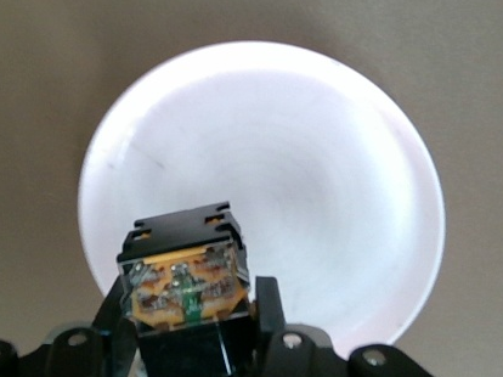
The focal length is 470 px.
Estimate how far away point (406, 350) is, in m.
0.260
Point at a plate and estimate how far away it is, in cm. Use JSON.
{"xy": [270, 128], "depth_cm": 24.2}
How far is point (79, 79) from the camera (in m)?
0.258
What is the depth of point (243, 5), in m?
0.237
